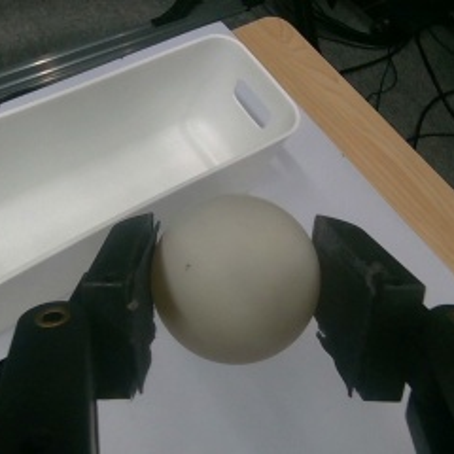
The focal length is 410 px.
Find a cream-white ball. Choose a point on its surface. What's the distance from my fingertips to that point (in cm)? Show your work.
Where the fingertips would meet: at (224, 250), depth ≈ 11.2 cm
Cream-white ball: at (237, 284), depth ≈ 7.9 cm
Ahead = object depth - fingertip depth = 7.9 - 11.2 = -3.3 cm
Right of the fingertips ≈ 0.0 cm
Down from the fingertips ≈ 0.5 cm
Total distance = √(ahead² + right² + down²) = √((-3.3)² + 0.0² + 0.5²) = 3.3 cm
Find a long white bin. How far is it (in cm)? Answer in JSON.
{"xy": [29, 178], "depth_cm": 30.8}
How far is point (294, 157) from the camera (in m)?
0.386
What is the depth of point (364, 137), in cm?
43.9
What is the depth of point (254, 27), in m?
0.483
